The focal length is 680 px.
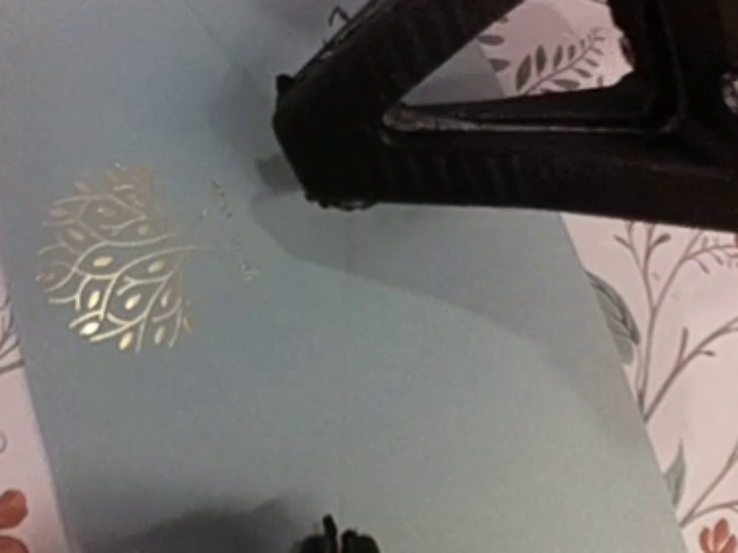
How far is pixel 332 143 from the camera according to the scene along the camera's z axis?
0.091 meters

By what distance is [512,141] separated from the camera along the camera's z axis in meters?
0.089

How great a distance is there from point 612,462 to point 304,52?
105 mm

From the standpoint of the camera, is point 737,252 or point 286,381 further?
point 737,252

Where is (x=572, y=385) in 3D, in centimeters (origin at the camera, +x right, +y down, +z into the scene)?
(4.1, 2.2, 13.1)

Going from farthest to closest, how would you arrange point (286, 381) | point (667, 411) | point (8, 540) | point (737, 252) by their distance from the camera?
point (737, 252) → point (667, 411) → point (286, 381) → point (8, 540)

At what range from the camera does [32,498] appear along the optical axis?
0.290 ft

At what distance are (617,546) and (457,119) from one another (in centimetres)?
9.1

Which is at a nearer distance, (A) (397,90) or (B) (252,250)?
(A) (397,90)

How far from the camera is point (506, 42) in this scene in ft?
0.521

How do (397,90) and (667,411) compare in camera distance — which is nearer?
(397,90)

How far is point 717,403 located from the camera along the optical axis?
14.8cm

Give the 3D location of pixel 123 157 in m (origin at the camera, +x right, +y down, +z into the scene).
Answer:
(-0.042, -0.020, 0.110)

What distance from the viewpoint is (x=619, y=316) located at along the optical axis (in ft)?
0.471

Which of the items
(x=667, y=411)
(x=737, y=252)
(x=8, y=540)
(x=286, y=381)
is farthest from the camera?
(x=737, y=252)

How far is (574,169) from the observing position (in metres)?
0.087

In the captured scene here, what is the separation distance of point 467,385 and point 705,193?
56mm

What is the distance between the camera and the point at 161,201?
110 mm

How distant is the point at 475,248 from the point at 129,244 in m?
0.065

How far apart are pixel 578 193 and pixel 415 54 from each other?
2.9cm

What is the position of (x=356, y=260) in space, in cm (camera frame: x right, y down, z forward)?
(-0.2, -0.3, 12.1)

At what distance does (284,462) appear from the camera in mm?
104

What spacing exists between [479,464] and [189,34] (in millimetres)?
98
